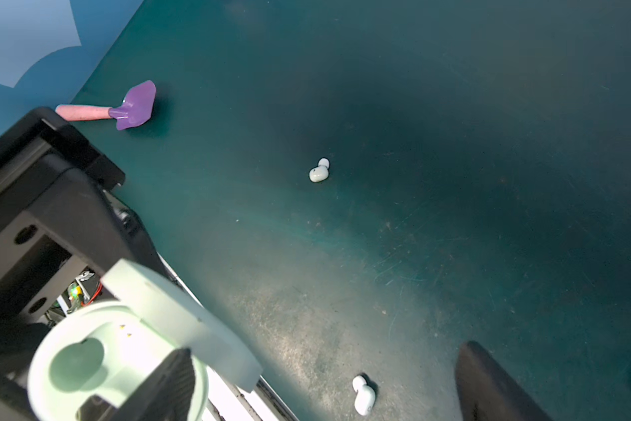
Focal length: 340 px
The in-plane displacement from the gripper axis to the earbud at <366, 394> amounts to 4.3 cm to the right and 20.7 cm down.
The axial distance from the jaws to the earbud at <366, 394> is 12.5 cm.
